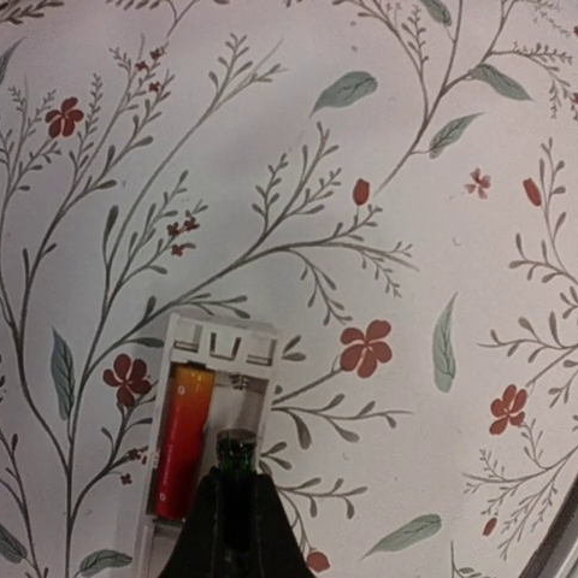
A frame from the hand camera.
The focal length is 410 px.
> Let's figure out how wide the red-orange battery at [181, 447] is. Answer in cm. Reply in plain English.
For the red-orange battery at [181, 447], the width is 1.0 centimetres.
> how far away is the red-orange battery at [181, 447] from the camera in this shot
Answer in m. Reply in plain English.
The distance from the camera to the red-orange battery at [181, 447] is 0.098 metres.
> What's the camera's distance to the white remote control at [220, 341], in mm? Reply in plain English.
In camera coordinates, the white remote control at [220, 341] has a depth of 100 millimetres.
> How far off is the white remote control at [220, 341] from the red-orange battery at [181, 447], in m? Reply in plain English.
From the red-orange battery at [181, 447] to the white remote control at [220, 341] it is 0.029 metres.
